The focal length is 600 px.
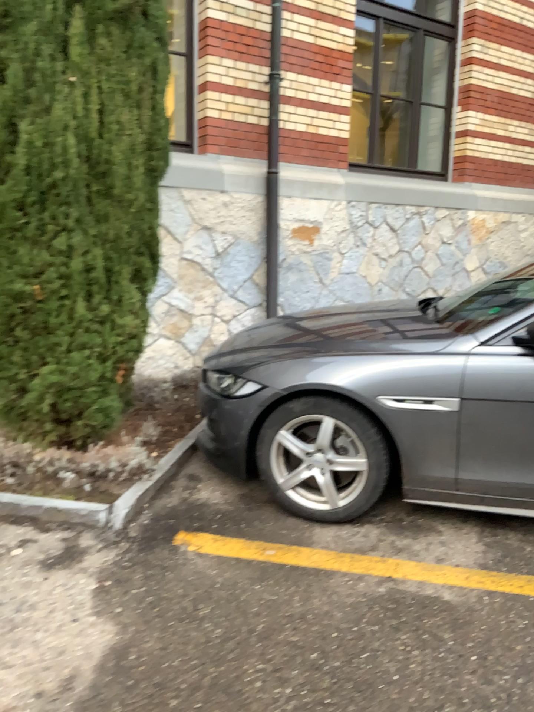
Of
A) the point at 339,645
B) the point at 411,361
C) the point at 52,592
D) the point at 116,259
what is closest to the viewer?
the point at 339,645

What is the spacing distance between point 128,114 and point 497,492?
8.25 ft

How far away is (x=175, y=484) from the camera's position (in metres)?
3.24

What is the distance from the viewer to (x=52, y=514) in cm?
280

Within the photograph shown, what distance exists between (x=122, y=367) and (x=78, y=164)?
1.11m

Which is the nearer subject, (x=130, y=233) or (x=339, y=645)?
(x=339, y=645)

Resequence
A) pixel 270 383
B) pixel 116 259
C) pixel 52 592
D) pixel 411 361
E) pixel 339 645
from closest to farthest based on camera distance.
pixel 339 645 < pixel 52 592 < pixel 411 361 < pixel 270 383 < pixel 116 259

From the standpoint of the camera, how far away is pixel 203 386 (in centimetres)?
306

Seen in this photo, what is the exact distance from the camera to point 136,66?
298 cm

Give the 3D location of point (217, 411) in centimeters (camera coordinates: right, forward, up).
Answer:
(-25, 299, -32)

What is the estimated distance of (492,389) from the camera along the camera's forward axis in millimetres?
2531

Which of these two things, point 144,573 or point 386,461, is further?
point 386,461

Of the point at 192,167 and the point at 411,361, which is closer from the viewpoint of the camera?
the point at 411,361

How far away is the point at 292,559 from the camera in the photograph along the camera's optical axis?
2.55m

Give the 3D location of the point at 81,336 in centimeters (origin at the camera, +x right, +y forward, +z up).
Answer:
(-94, 302, 6)

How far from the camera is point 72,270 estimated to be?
2945 millimetres

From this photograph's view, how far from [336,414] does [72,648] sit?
4.65 feet

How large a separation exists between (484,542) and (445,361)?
0.84 metres

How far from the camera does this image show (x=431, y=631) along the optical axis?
83.1 inches

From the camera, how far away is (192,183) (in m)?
4.94

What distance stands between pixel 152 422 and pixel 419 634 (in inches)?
82.7

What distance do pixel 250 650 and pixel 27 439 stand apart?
1753mm

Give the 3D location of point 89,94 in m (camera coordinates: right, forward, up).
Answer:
(-0.85, 2.88, 1.23)
